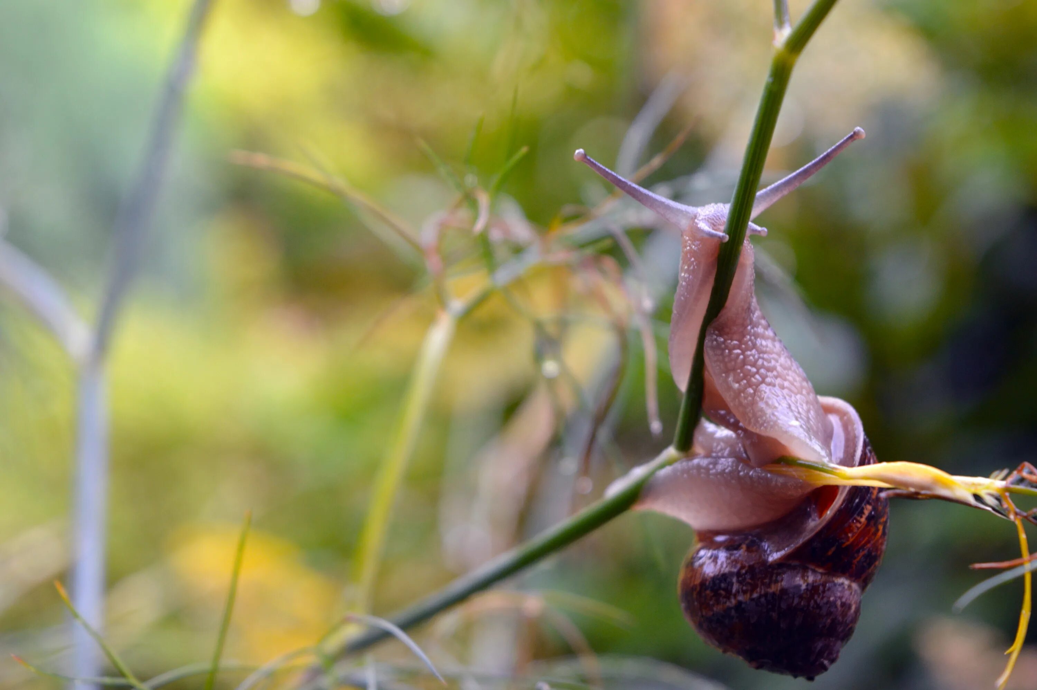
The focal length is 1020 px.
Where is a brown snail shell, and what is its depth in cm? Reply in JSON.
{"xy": [789, 580], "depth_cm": 10.8}
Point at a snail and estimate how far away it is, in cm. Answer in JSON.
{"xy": [724, 489], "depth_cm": 11.2}
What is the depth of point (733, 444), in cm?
11.4
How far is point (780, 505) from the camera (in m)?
0.111
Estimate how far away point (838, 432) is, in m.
0.115
